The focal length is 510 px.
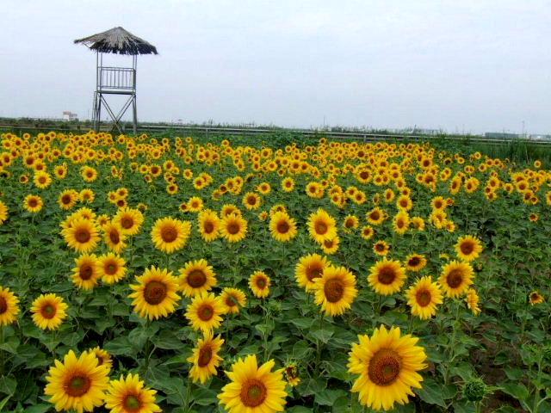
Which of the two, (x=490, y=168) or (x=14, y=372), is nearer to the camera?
(x=14, y=372)

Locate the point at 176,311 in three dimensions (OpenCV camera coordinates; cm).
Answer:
(-69, 73, 355)

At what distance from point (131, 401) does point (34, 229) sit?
3.36 meters

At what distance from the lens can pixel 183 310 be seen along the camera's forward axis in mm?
3521

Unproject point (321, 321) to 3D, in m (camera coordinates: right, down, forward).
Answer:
(0.25, 0.62, 2.76)

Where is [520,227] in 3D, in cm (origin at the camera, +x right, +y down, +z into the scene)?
(309, 27, 645)

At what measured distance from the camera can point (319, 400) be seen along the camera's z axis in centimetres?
250

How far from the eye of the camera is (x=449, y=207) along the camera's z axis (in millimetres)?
7641

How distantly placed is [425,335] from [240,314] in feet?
4.03

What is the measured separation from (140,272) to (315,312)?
184cm

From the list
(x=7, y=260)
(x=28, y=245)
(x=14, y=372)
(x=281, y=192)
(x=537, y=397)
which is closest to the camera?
(x=537, y=397)

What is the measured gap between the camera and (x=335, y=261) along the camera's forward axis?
4348mm

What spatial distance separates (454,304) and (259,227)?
8.92 feet

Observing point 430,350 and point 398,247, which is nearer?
point 430,350

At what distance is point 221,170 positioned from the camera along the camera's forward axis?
9.27 m

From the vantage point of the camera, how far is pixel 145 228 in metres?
4.68

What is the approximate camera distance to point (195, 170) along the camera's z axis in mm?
8883

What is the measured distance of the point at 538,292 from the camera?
13.1ft

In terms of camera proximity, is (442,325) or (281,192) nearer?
(442,325)

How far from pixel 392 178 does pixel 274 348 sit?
5.24m

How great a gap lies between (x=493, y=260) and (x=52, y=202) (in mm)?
5057

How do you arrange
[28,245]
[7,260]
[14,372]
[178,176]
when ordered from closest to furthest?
1. [14,372]
2. [28,245]
3. [7,260]
4. [178,176]

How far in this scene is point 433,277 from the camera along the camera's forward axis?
4363 mm
